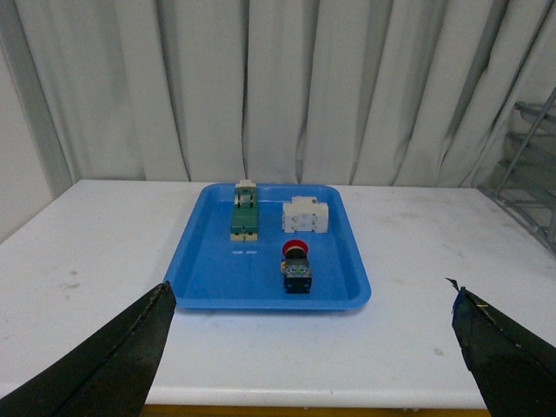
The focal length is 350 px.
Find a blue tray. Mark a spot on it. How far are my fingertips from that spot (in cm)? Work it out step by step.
Where the fingertips would meet: at (308, 286), depth ≈ 10.2 cm
Blue tray: at (215, 271), depth ≈ 50.1 cm
Ahead = object depth − fingertip depth = 50.1 − 10.2 = 39.9 cm
Right of the fingertips ≈ -9.9 cm
Down from the fingertips ≈ 6.2 cm
Total distance = √(ahead² + right² + down²) = √(39.9² + (-9.9)² + 6.2²) = 41.6 cm
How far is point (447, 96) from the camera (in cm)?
61.8
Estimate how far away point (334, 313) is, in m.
0.438
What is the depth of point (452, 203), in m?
0.694
